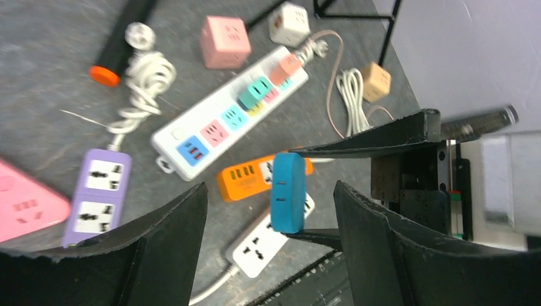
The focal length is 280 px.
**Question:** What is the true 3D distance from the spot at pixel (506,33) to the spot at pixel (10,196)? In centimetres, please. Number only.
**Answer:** 89.0

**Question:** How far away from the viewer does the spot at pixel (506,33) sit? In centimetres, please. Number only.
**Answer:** 59.7

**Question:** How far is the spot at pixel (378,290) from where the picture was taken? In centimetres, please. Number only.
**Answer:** 8.7

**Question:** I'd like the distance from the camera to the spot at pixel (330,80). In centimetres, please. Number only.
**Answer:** 59.6

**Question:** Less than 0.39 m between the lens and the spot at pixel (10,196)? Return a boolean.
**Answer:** True

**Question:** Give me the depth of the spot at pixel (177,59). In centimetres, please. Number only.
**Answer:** 44.2

